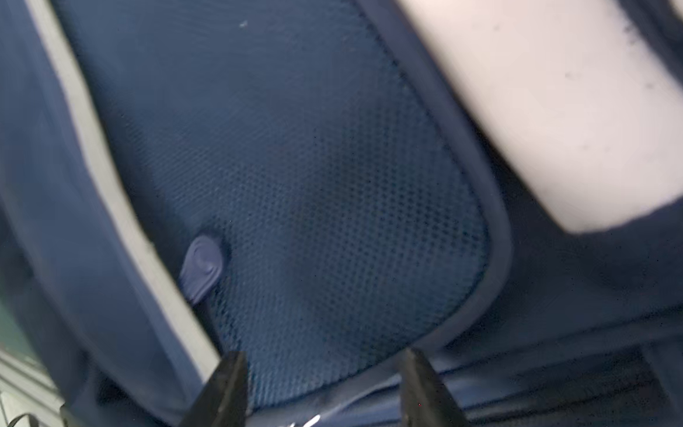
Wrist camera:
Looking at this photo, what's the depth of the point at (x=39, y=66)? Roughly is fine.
That's 12 cm.
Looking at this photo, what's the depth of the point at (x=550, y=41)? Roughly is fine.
That's 7 cm.
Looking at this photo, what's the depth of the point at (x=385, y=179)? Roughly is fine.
That's 9 cm.
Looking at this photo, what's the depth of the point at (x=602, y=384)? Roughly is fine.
That's 10 cm.
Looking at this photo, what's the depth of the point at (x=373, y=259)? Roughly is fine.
That's 10 cm.
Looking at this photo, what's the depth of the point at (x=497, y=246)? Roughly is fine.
That's 9 cm.
